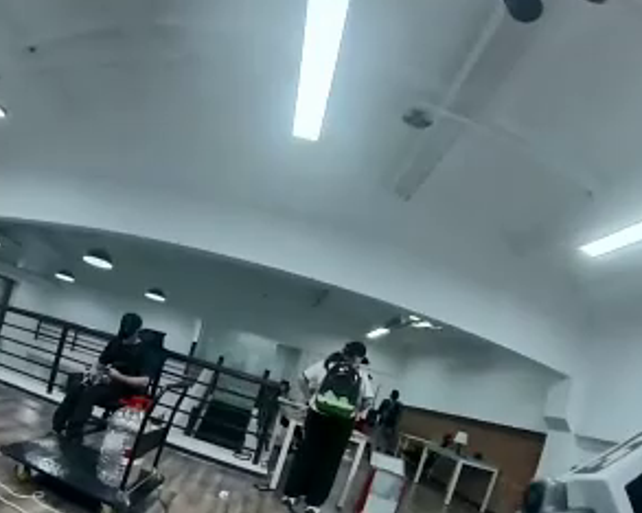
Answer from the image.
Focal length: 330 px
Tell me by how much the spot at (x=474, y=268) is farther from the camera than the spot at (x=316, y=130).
1.37 metres
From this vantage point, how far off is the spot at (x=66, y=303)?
4.45 metres
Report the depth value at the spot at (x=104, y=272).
4.71 metres
